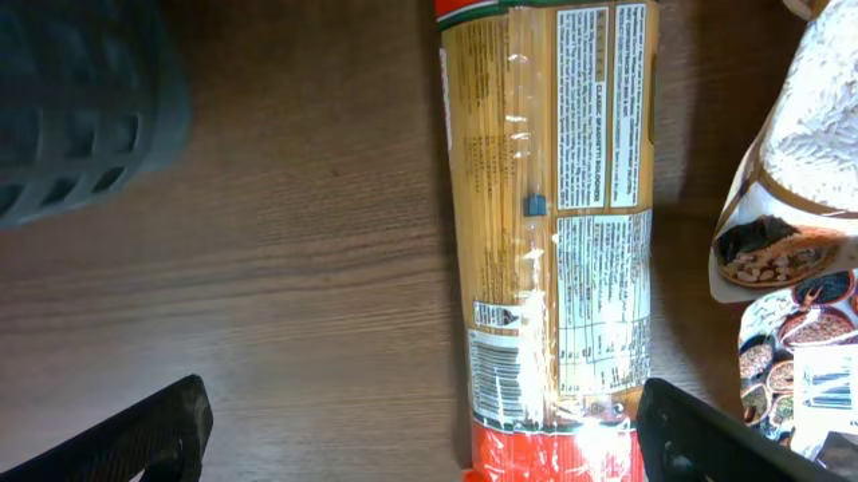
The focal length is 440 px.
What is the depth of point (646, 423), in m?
0.091
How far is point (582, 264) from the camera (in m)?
0.179
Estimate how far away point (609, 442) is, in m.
0.197
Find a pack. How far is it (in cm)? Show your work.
Pixel: (555, 229)
Edges: (457, 241), (649, 241)
Size in pixels = 649 − 457 = 192 px
Actual size ≈ 8.1 cm
Depth = focal length × actual size / size in pixels = 440 × 8.1 / 192 = 18.6 cm
